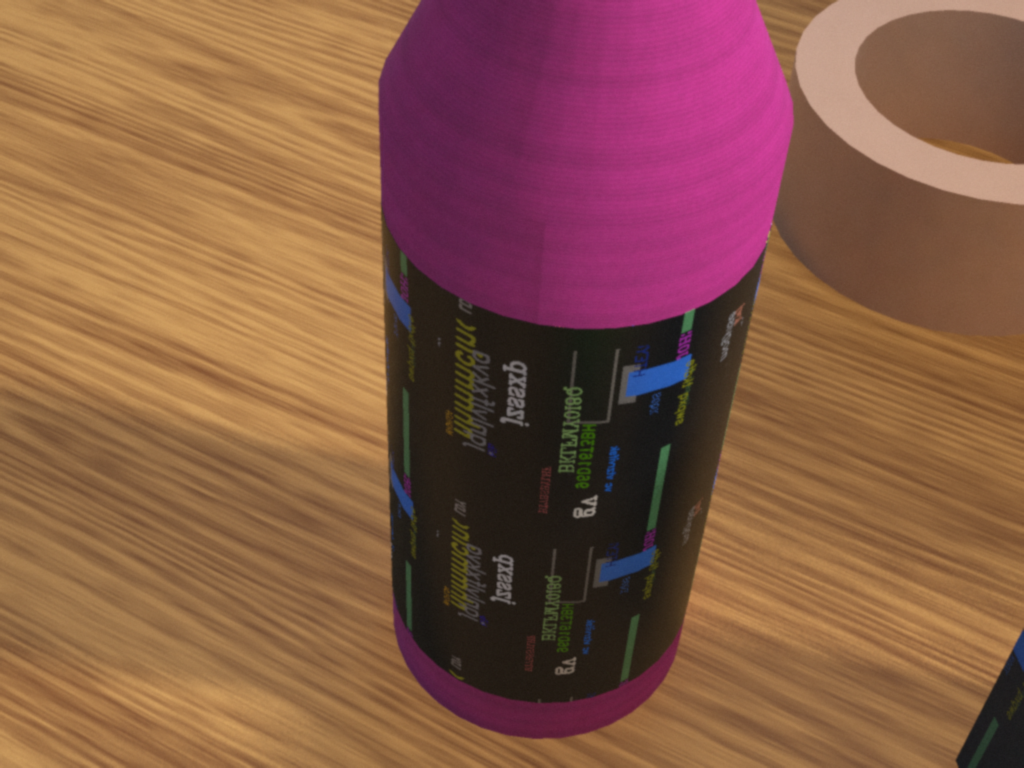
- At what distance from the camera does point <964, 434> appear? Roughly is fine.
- 391 millimetres
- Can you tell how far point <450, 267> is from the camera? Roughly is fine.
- 233 millimetres
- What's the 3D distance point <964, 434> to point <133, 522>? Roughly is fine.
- 217 millimetres
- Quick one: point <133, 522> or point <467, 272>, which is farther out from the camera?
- point <133, 522>
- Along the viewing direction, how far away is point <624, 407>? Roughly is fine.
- 247 millimetres
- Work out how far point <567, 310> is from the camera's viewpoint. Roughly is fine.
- 229 millimetres
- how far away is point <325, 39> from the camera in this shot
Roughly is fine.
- 507 millimetres
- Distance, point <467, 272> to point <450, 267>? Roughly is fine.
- 4 millimetres
